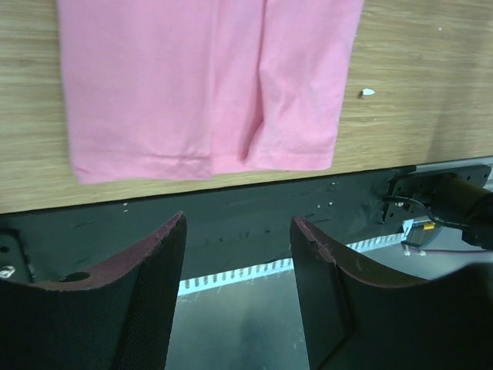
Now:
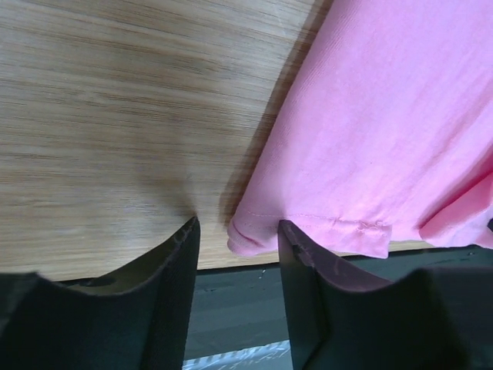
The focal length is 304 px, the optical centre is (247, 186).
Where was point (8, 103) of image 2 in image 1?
out of view
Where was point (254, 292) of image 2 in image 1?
[128, 226]
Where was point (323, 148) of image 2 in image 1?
[105, 98]
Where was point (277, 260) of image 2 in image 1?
[133, 195]
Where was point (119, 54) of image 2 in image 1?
out of view
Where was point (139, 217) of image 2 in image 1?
[6, 162]
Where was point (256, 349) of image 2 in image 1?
hidden
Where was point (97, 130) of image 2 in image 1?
out of view
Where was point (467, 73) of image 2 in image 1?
[189, 37]
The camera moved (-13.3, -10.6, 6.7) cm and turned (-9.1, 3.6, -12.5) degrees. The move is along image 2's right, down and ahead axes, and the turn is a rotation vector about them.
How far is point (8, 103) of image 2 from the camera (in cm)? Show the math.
Match in image 1: out of view, so can't triangulate
Estimated depth ≈ 9.1 cm
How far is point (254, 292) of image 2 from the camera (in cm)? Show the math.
Match in image 1: (128, 226)
Lens distortion: small
Without the rotation = (128, 226) rotated by (9.1, -3.6, 12.5) degrees = (105, 149)
Shift in x = 105 − 254 = -149 px
Pixels from centre = 105 − 247 = -142 px
Depth = (focal length × move right − pixels from centre × move ahead) ÷ shift = (304 × (-13.3) − (-142) × 6.7) ÷ (-149) = (-4043.2 − (-951.4)) ÷ (-149) = -3091.8 ÷ (-149) = 20.8 cm
